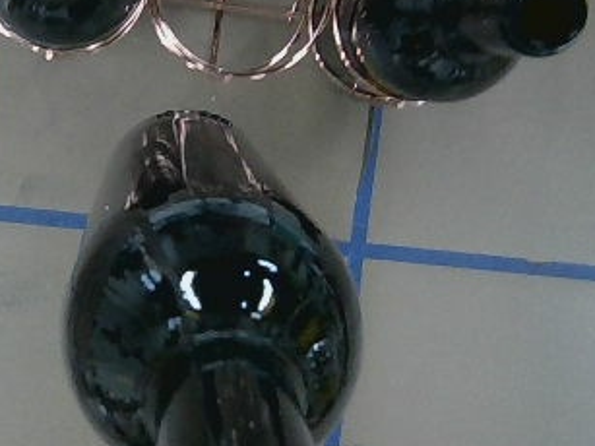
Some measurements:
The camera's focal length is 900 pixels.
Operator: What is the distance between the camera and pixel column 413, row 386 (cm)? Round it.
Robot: It's 59 cm away.
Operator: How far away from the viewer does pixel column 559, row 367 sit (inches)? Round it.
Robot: 24 in, roughly.
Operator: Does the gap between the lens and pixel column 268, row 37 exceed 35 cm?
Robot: Yes
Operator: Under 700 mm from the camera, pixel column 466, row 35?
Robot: Yes
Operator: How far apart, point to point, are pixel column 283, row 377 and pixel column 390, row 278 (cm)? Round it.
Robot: Looks like 39 cm.
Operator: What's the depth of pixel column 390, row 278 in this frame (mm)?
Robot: I'd estimate 572 mm.
